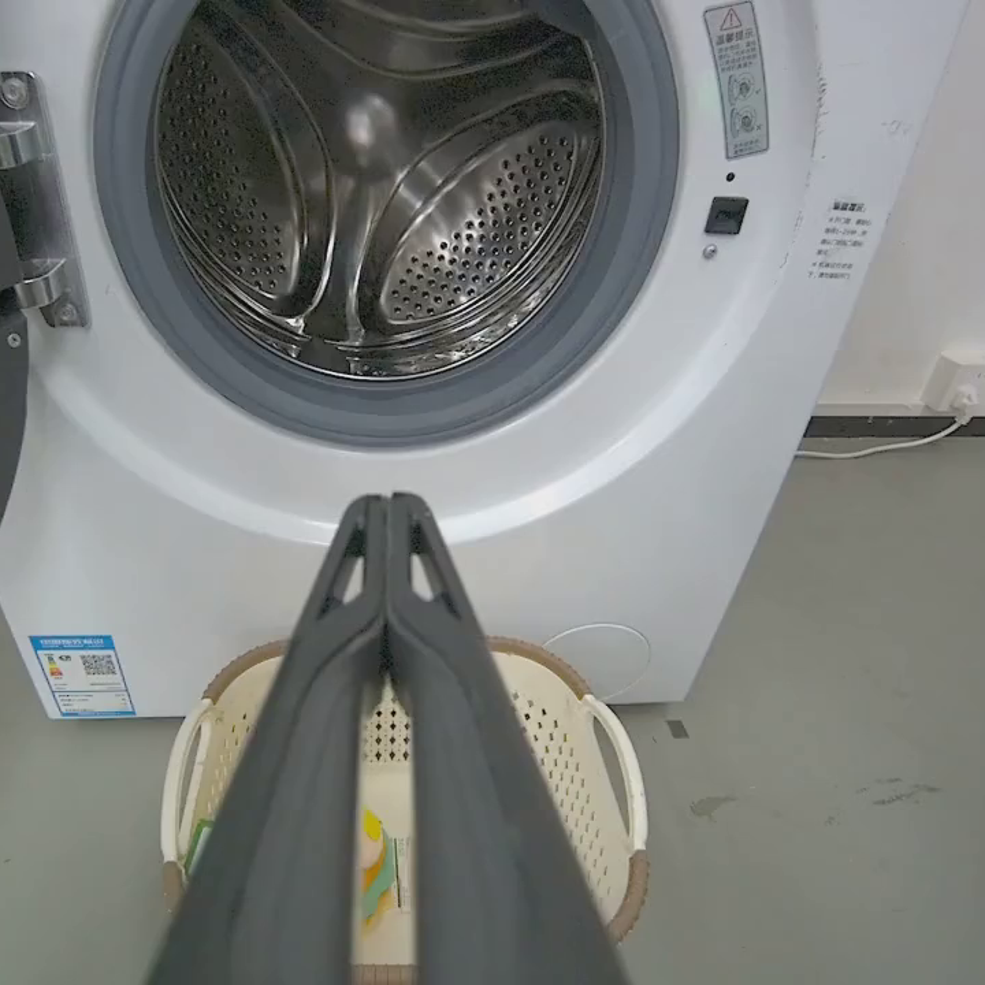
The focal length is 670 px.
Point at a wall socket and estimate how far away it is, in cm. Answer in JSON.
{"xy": [966, 367], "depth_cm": 102.6}
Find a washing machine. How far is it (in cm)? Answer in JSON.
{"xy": [48, 285], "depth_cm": 38.1}
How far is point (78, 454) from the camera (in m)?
0.450
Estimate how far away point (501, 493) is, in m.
0.506
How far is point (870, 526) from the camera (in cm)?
92.5
